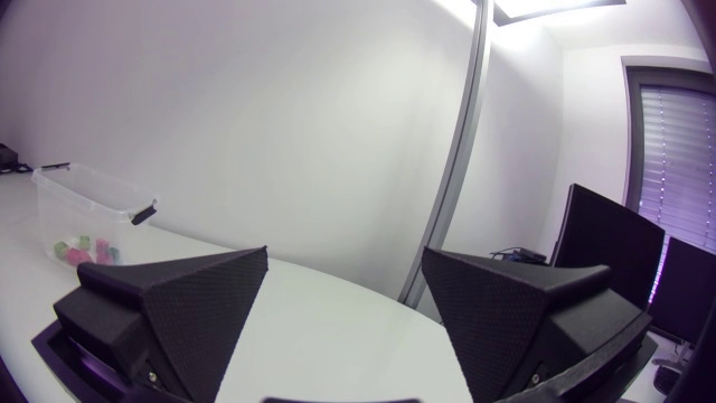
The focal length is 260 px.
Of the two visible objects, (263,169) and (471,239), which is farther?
(471,239)

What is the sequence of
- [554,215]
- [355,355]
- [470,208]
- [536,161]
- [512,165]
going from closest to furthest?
[355,355]
[470,208]
[512,165]
[536,161]
[554,215]

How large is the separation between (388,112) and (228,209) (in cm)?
63.3

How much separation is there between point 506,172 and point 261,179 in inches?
46.43

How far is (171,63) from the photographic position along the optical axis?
58.4 centimetres

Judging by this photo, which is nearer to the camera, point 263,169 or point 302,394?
point 302,394

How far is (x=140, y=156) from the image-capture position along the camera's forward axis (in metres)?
0.60

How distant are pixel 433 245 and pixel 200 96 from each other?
839 millimetres

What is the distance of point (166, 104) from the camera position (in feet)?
1.99

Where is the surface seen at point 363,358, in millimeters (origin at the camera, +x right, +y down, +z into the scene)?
(29, 331, 415)

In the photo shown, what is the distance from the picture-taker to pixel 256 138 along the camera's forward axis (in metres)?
0.73

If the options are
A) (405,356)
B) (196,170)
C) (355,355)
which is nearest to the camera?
(355,355)

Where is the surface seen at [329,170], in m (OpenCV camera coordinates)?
(-0.060, -0.059, 0.831)

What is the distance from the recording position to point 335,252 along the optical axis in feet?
2.92

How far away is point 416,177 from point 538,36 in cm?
152.9

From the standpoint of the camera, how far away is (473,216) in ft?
3.64

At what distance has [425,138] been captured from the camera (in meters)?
0.94

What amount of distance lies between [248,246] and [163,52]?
0.71m

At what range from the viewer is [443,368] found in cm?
41.7

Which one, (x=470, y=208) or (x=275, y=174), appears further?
(x=470, y=208)

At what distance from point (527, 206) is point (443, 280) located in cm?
164.2

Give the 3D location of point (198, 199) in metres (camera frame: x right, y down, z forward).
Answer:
(-0.464, 0.035, 0.695)

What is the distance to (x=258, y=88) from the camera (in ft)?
2.32
